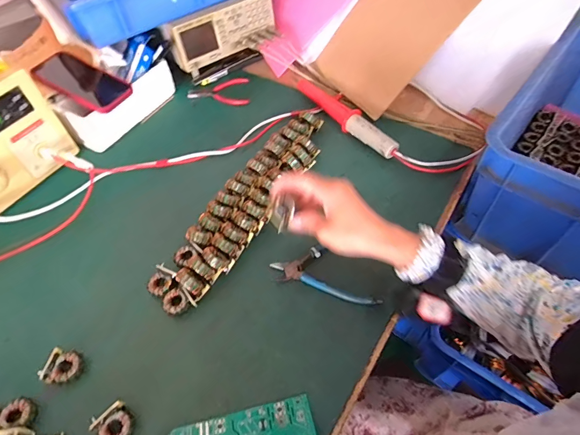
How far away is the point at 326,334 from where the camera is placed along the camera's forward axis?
0.458 metres

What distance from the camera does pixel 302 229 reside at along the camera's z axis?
433mm

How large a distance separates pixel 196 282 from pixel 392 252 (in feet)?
0.809

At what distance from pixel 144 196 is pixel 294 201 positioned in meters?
0.272

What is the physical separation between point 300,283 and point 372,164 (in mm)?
256

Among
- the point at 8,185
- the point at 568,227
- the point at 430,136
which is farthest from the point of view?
the point at 430,136

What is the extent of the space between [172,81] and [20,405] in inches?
22.84

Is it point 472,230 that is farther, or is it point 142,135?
point 142,135

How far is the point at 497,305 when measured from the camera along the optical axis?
15.17 inches

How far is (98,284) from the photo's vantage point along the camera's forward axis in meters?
0.502

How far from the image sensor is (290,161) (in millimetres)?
582

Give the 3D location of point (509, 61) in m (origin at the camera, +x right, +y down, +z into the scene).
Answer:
(0.377, -0.267, 0.632)

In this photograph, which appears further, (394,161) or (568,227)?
(394,161)

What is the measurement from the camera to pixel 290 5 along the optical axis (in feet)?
2.547

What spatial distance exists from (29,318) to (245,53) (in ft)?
2.051

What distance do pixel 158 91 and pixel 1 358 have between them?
1.651ft

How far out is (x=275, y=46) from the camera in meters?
0.719

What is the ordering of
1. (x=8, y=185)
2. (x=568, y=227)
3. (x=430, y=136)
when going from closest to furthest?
(x=568, y=227)
(x=8, y=185)
(x=430, y=136)

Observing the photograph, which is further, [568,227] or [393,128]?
[393,128]

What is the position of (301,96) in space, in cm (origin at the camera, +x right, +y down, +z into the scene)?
(2.2, -23.5, 71.6)

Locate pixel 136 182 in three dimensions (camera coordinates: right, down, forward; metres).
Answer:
(-0.245, -0.056, 0.589)

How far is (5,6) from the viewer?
72.0 centimetres

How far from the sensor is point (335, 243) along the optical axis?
404 millimetres
